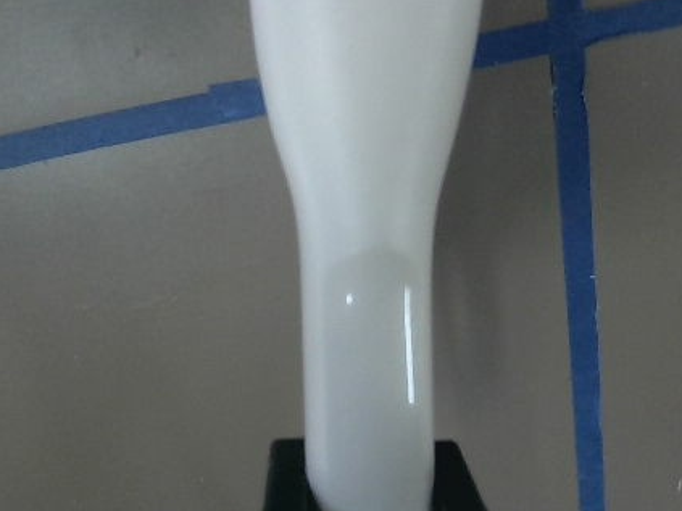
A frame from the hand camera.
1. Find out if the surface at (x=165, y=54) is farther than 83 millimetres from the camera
Yes
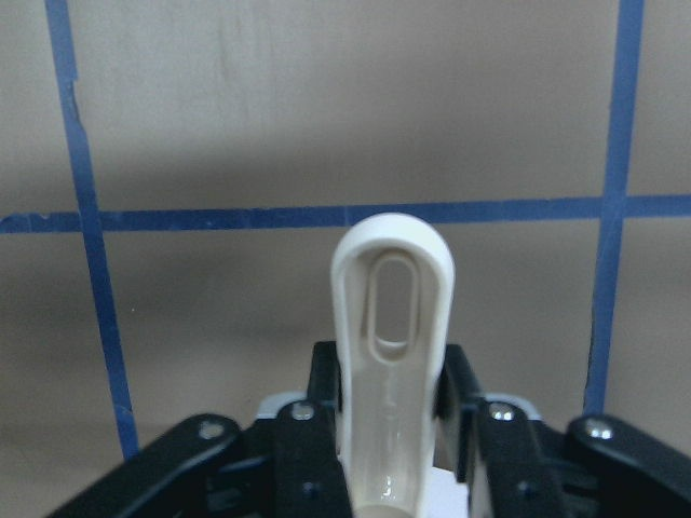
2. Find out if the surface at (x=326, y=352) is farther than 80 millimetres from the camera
Yes
